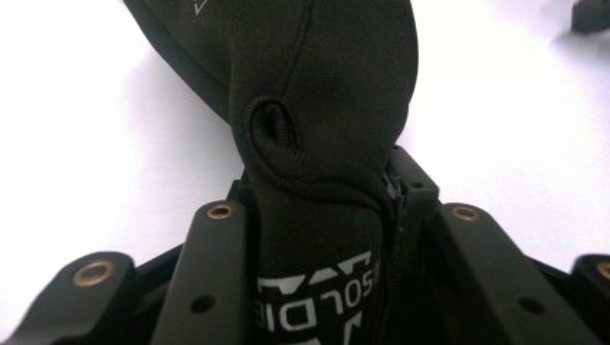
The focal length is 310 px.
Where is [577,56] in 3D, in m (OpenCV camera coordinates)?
(0.153, -0.065, 0.174)

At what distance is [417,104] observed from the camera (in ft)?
0.52

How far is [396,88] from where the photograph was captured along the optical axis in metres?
0.08

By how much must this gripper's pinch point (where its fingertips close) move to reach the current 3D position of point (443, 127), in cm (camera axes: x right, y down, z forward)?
(6.4, -1.8, 4.6)

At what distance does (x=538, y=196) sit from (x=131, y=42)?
0.707 ft

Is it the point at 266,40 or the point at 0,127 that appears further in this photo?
the point at 0,127

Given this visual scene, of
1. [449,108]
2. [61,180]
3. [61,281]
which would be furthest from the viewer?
[449,108]

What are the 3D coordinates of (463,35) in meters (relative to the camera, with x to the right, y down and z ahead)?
(0.089, -0.077, 0.174)

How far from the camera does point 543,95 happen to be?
16.3 cm

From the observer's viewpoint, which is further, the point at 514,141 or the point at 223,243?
the point at 514,141

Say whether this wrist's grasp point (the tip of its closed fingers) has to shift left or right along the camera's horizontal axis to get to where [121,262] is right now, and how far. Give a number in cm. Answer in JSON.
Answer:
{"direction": "left", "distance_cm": 4.2}

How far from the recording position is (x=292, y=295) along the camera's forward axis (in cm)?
6.5

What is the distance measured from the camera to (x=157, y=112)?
0.15m

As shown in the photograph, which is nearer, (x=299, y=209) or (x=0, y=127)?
(x=299, y=209)

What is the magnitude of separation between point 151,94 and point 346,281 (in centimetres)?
13.5

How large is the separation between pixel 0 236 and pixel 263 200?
13.0cm

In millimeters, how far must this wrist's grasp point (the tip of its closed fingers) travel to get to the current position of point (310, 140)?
37

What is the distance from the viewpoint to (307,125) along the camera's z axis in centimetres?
7.1

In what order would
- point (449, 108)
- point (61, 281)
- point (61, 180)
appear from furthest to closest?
point (449, 108) > point (61, 180) > point (61, 281)

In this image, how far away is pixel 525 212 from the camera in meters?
0.14

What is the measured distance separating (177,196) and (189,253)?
0.268 feet

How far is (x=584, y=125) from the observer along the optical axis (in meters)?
0.16

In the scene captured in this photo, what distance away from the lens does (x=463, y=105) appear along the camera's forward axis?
0.16 meters

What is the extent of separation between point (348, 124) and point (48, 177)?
0.455ft

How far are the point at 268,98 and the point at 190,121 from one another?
9.3cm

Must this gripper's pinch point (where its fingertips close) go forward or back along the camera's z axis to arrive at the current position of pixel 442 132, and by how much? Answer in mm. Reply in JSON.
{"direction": "forward", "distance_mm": 45}

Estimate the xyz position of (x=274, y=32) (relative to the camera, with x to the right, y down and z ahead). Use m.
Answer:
(-0.007, -0.032, 0.071)
